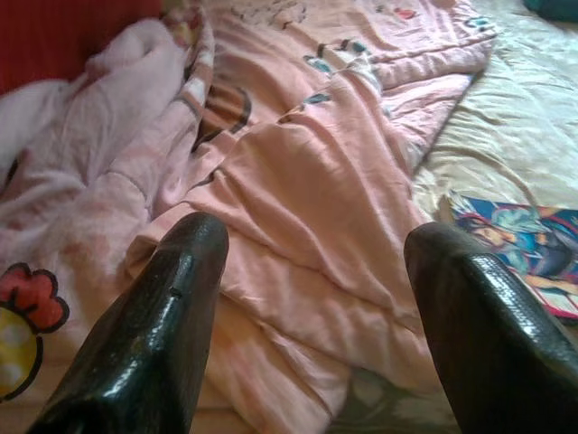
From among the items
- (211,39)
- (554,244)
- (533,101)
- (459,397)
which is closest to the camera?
(459,397)

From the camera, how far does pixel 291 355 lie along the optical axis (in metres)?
0.273

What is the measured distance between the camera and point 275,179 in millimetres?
321

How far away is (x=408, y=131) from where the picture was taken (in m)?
0.470

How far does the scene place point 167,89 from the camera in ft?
1.317

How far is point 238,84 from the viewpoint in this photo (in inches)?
19.81

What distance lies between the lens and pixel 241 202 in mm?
312

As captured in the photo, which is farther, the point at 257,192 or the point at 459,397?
the point at 257,192

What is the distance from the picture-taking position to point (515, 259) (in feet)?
1.250

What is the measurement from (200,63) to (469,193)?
1.285ft

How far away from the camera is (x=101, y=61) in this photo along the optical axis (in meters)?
0.398

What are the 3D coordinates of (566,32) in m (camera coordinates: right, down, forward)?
(0.756, -0.502, 0.969)

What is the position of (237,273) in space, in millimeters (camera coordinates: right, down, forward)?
(-39, 43, 283)

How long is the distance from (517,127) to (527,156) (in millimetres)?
85

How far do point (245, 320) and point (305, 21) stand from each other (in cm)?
62.1

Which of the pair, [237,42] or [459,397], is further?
[237,42]

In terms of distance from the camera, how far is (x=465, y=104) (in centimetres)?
61.5

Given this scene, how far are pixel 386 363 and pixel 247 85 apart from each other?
392mm

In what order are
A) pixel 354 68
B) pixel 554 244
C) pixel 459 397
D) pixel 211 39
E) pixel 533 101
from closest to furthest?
pixel 459 397 < pixel 554 244 < pixel 354 68 < pixel 211 39 < pixel 533 101

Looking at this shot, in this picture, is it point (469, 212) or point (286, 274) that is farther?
point (469, 212)

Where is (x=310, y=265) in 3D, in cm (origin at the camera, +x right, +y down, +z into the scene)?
(1.8, 3.9, 29.6)

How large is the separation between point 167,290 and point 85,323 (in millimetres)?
233

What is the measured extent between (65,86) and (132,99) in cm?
11.0
